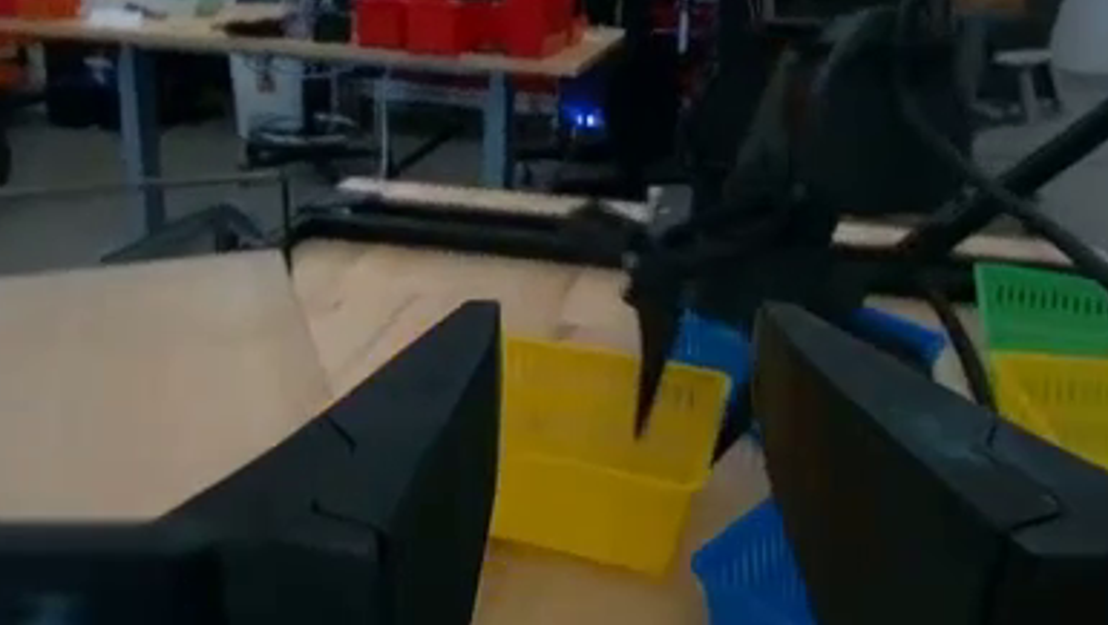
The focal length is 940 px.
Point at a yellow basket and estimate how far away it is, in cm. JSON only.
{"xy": [594, 485], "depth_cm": 42.5}
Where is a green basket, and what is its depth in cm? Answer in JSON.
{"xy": [1049, 309], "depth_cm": 65.7}
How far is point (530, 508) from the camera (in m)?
0.440
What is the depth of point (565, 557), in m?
0.436
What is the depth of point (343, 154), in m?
3.939
